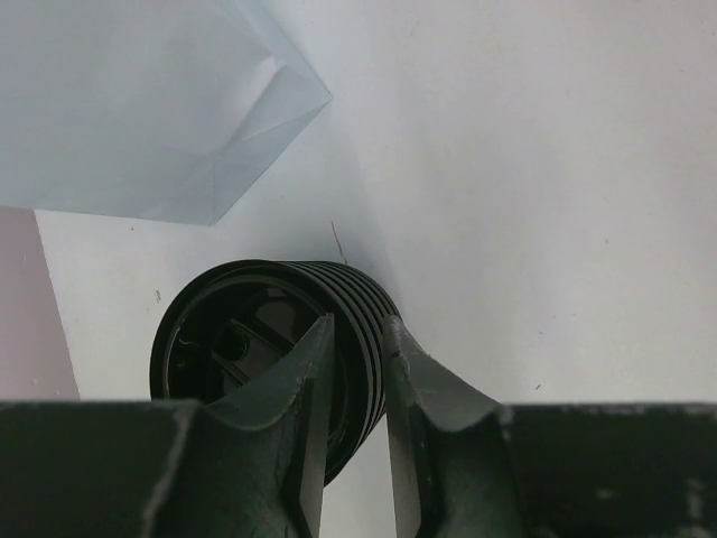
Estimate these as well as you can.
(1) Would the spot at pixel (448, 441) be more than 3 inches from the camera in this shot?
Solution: no
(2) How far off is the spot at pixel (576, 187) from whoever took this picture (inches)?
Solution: about 7.6 inches
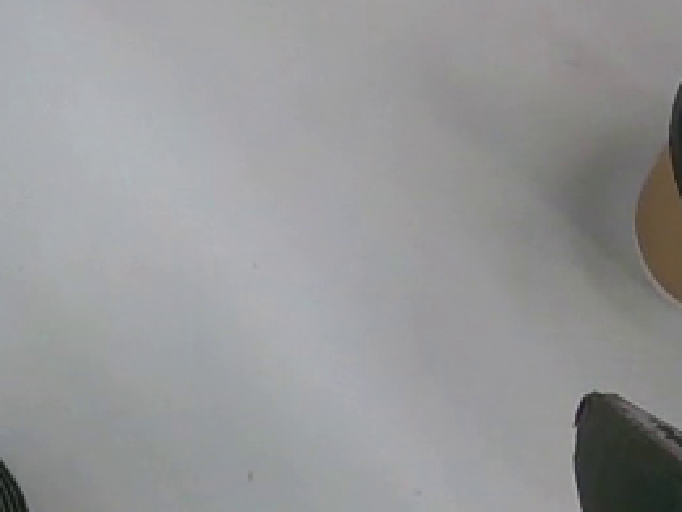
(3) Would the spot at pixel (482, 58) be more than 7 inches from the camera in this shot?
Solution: yes
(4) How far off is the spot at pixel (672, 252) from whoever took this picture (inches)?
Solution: about 13.0 inches
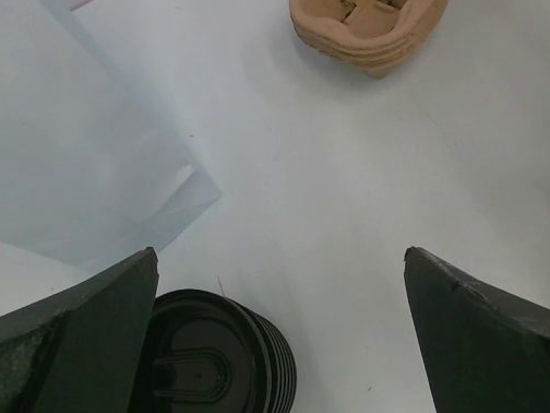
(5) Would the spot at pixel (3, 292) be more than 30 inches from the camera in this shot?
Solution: no
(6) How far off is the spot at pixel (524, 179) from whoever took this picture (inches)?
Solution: about 11.3 inches
